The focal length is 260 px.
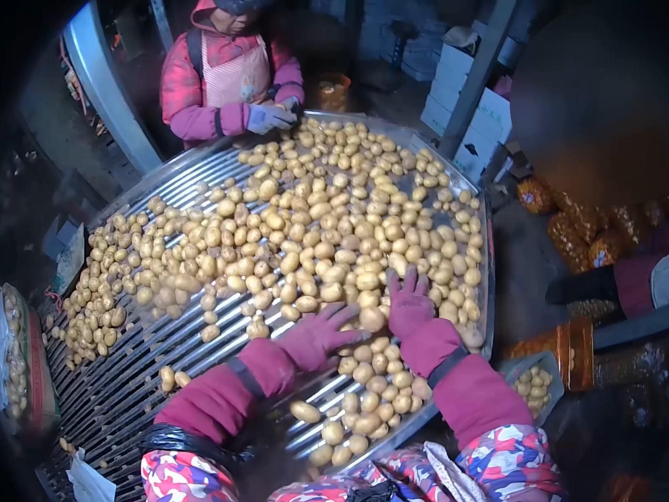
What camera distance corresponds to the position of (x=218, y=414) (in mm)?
263

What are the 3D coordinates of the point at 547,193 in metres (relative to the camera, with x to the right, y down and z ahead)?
(1.415, -0.445, 1.280)

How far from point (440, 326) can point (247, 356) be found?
31.5 cm

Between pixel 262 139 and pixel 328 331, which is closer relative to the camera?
pixel 328 331

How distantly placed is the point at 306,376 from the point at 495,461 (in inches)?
15.66

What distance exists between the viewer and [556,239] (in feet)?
4.160

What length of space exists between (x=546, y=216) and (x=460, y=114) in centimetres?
98.0

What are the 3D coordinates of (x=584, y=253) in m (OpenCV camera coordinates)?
(1.617, -0.045, 1.088)

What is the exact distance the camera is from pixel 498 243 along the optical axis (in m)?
1.481

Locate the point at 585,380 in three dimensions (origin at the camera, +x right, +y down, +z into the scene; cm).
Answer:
(97.1, 48.2, 54.0)

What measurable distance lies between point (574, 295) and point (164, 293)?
1928 millimetres

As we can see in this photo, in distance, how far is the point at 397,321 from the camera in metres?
0.454

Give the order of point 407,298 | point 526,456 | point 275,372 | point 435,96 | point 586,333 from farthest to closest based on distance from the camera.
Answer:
point 435,96
point 586,333
point 407,298
point 275,372
point 526,456

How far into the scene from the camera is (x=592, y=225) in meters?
0.944

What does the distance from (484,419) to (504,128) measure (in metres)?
1.420

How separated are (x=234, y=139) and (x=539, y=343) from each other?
4.663ft

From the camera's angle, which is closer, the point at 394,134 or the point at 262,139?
the point at 262,139

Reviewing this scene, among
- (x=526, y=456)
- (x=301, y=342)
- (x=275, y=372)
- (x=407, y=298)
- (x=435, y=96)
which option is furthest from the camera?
(x=435, y=96)

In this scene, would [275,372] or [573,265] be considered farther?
[573,265]

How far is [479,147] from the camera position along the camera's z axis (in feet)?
4.251

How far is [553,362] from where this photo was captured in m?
0.548

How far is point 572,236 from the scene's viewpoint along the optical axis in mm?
1164

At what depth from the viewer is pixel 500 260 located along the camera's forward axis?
1.410 metres
